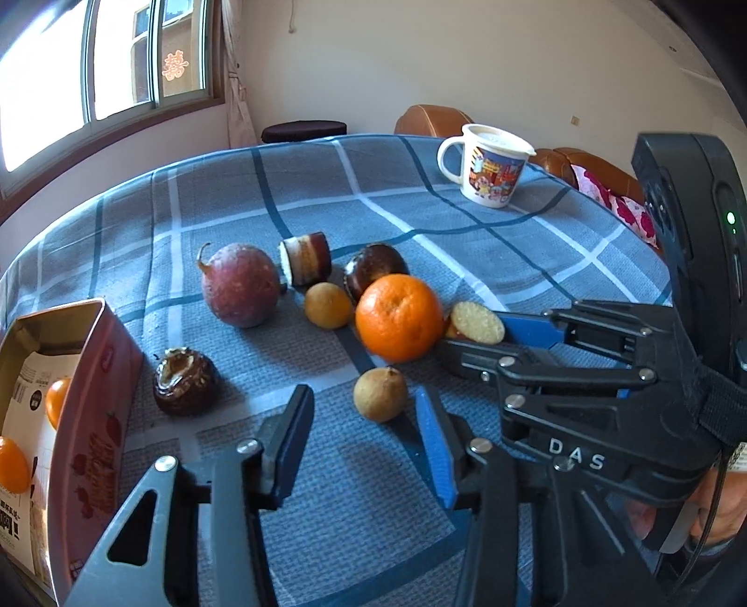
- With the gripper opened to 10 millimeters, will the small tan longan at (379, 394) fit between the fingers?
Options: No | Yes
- No
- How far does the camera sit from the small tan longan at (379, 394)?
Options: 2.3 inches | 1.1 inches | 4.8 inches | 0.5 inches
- 4.8 inches
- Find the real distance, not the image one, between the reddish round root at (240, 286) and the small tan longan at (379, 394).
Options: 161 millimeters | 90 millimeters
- 90 millimeters
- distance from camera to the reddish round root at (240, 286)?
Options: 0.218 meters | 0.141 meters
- 0.141 meters
